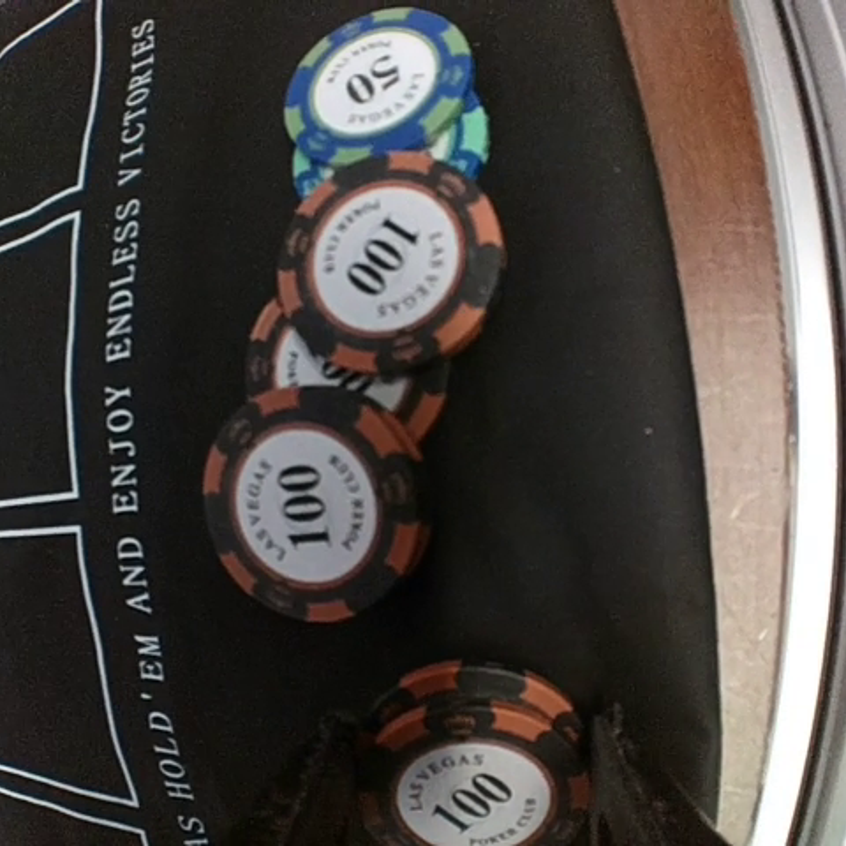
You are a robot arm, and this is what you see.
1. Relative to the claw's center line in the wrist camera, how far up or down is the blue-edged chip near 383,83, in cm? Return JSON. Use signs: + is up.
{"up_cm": 10.7}
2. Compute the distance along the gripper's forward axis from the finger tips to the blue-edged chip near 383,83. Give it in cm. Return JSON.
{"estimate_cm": 5.8}
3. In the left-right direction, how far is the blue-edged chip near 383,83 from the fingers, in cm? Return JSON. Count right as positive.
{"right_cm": -1.8}
